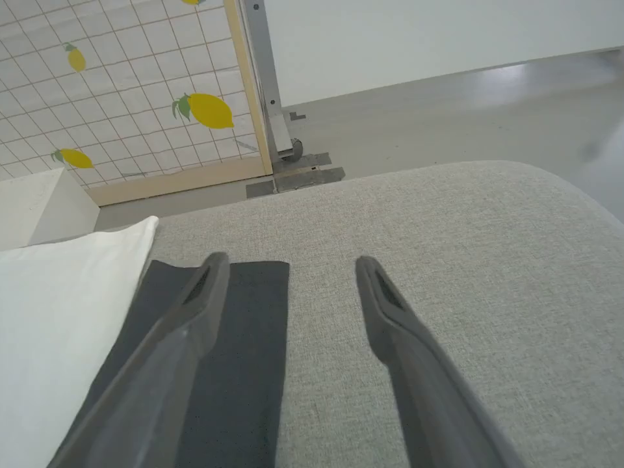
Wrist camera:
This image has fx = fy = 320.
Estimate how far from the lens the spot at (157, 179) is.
That's 78.3 cm.
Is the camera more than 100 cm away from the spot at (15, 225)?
no
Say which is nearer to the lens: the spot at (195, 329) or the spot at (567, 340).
It looks like the spot at (195, 329) is nearer.
